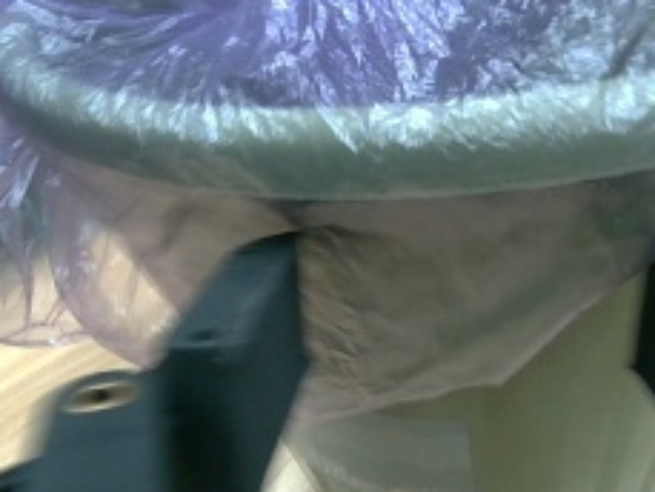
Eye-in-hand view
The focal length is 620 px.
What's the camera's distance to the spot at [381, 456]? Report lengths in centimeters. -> 16.0 centimeters
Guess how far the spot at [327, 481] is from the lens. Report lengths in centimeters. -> 19.5 centimeters
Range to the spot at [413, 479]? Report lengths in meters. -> 0.163 meters
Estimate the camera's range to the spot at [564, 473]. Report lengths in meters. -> 0.155 meters
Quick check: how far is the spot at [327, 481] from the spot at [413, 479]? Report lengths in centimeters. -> 4.2 centimeters
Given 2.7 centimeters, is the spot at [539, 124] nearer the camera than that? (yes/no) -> no
